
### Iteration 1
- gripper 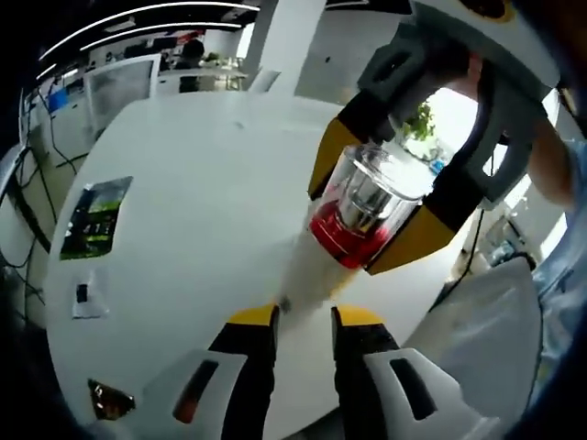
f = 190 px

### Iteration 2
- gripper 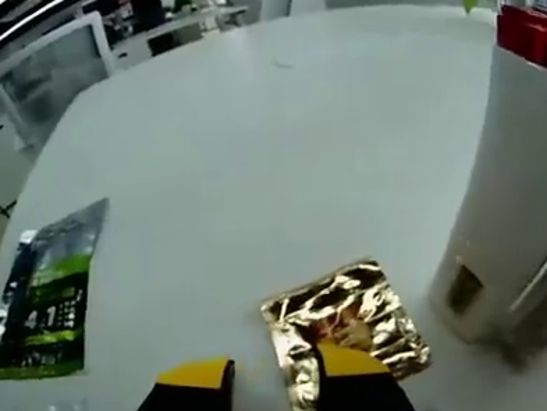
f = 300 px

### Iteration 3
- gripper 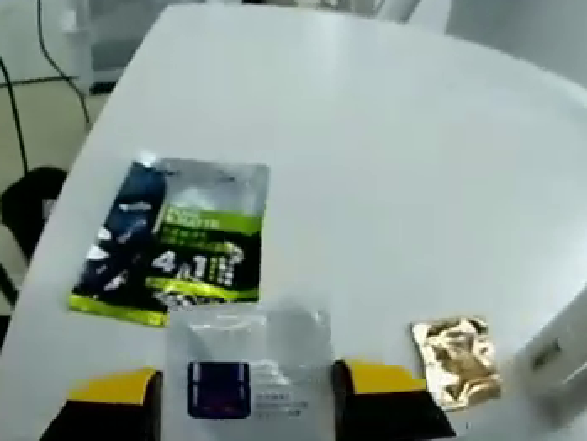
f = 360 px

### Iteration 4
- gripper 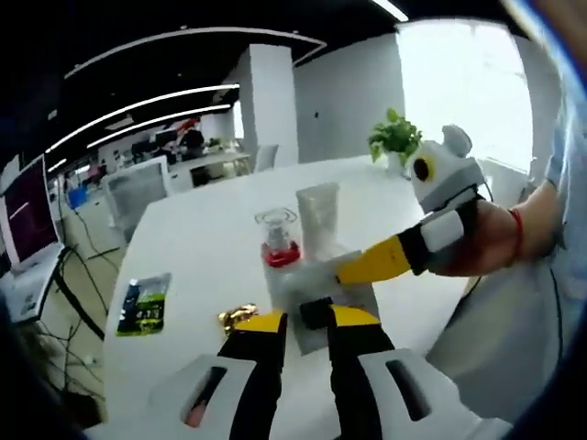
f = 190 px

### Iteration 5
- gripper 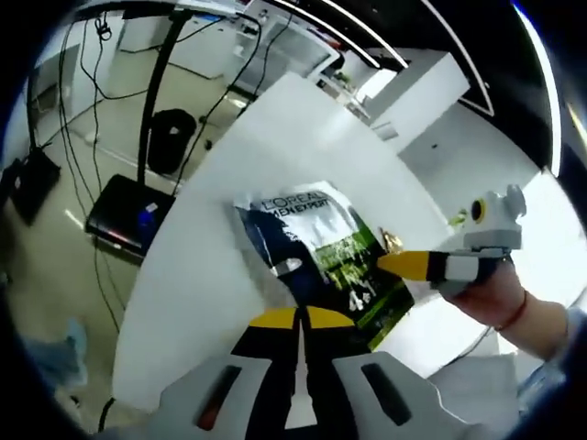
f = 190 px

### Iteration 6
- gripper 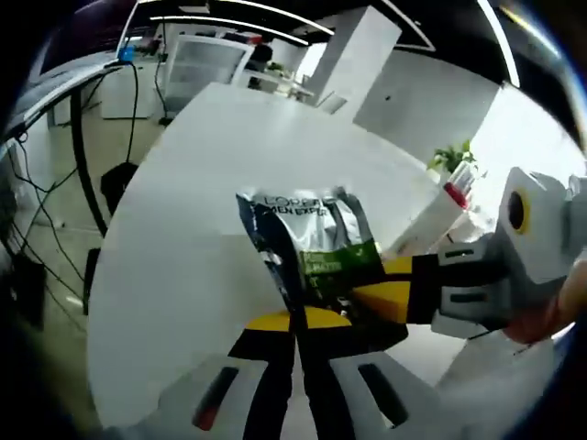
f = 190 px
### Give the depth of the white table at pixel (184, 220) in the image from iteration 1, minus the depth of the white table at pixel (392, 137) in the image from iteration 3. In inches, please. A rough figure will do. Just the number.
-7

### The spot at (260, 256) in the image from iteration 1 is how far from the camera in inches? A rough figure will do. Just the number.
9

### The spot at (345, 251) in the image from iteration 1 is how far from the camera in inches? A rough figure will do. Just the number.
4

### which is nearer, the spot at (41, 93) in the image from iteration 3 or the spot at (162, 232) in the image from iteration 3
spot at (162, 232) in the image from iteration 3

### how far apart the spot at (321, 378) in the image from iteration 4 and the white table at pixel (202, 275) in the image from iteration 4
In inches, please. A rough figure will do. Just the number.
12

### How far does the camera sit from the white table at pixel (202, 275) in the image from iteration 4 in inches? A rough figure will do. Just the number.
14

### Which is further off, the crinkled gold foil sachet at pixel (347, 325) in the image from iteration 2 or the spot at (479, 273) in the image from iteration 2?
crinkled gold foil sachet at pixel (347, 325) in the image from iteration 2

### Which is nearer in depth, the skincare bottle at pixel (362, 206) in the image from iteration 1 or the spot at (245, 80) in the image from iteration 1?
skincare bottle at pixel (362, 206) in the image from iteration 1

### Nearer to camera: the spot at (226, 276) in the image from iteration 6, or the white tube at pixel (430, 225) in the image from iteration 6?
spot at (226, 276) in the image from iteration 6

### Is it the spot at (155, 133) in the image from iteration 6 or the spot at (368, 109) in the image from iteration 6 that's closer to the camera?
spot at (155, 133) in the image from iteration 6

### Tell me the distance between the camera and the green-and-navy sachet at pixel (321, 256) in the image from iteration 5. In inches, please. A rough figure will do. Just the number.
6

